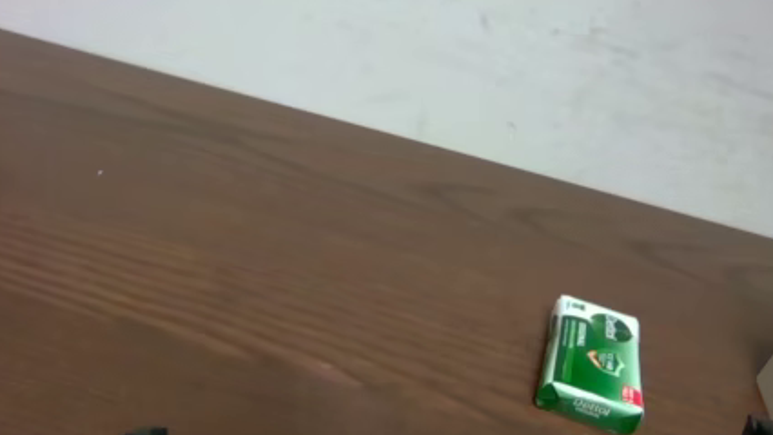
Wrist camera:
Operator: I need the width of the soap bar near 588,383. Write numbers in words.
Robot: Six centimetres
